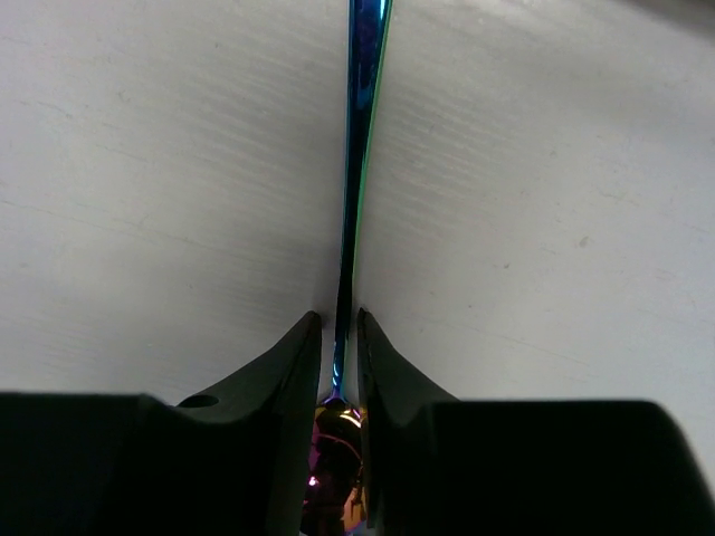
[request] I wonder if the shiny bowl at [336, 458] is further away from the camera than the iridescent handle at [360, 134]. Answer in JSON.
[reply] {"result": true}
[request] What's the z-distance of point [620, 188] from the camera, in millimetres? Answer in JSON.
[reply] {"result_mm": 122}
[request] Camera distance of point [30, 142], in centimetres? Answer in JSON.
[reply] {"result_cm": 12.1}
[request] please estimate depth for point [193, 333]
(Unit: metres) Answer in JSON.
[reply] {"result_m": 0.152}
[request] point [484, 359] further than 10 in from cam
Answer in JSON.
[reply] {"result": false}
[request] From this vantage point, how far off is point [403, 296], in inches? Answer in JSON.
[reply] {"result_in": 5.6}
